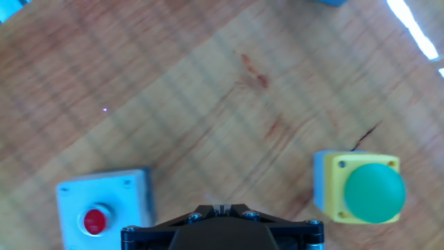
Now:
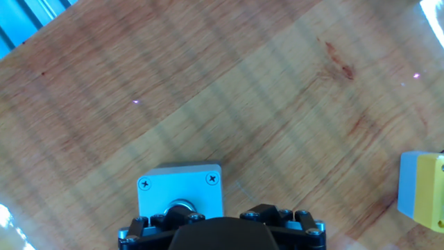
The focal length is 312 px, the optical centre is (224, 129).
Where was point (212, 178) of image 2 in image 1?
[127, 182]
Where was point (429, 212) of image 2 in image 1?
[331, 205]
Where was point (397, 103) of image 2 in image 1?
[308, 107]
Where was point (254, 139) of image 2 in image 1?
[180, 144]
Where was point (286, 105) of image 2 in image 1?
[208, 111]
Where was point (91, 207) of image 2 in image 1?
[27, 214]
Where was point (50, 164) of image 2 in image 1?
out of view
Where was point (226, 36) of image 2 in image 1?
[150, 49]
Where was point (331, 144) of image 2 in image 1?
[250, 146]
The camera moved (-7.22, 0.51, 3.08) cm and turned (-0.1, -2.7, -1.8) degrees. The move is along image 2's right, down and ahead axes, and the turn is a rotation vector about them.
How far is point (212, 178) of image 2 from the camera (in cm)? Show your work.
In image 1: (127, 182)
Lens distortion: small
With the camera's turn undone = (127, 182) rotated by (0.1, 2.7, 1.8) degrees = (141, 178)
Shift in x = 141 − 212 = -71 px
Pixels from centre = 141 − 224 = -83 px
Depth = (focal length × move right − pixels from centre × move ahead) / shift = (312 × (-7.22) − (-83) × 3.08) / (-71) = (-2252.64 − (-255.64)) / (-71) = -1997 / (-71) = 28.1 cm
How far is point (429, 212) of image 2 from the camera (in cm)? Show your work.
In image 1: (331, 205)
Lens distortion: small
With the camera's turn undone = (331, 205) rotated by (0.1, 2.7, 1.8) degrees = (345, 209)
Shift in x = 345 − 429 = -84 px
Pixels from centre = 345 − 224 = 121 px
Depth = (focal length × move right − pixels from centre × move ahead) / shift = (312 × (-7.22) − 121 × 3.08) / (-84) = (-2252.64 − 372.68) / (-84) = -2625.32 / (-84) = 31.3 cm
